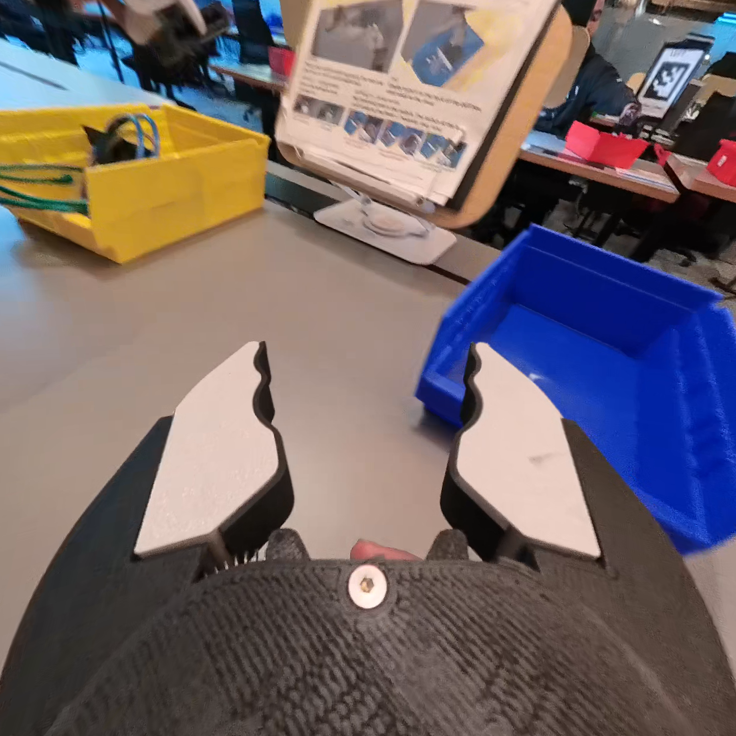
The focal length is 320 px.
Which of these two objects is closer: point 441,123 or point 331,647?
point 331,647

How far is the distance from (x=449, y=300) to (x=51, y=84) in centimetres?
101.1

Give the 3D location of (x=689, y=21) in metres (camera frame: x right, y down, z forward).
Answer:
(4.307, -4.665, 4.210)

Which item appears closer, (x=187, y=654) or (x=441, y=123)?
(x=187, y=654)

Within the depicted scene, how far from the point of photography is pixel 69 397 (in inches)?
9.89

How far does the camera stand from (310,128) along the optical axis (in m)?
0.442

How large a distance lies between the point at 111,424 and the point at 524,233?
0.449 metres

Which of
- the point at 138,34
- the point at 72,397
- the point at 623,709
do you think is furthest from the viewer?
the point at 138,34

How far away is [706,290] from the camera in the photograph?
348 mm

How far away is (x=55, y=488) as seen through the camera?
0.207m

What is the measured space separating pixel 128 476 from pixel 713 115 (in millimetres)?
2908

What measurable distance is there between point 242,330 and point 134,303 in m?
0.118

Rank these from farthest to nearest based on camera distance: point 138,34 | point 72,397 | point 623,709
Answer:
1. point 138,34
2. point 72,397
3. point 623,709

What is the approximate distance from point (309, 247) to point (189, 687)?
0.500 meters

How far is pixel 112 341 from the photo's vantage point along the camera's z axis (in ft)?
0.972

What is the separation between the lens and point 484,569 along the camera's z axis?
5.3 cm

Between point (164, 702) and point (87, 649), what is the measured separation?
0.017m

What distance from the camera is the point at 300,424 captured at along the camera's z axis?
26.9cm

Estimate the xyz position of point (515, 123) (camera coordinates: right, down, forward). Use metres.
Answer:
(0.165, -0.278, 0.357)

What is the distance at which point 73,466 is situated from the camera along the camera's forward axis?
0.218m

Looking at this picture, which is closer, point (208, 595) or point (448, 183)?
point (208, 595)

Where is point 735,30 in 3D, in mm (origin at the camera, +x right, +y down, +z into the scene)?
(4723, -4371, 4048)

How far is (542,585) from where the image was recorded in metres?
0.053
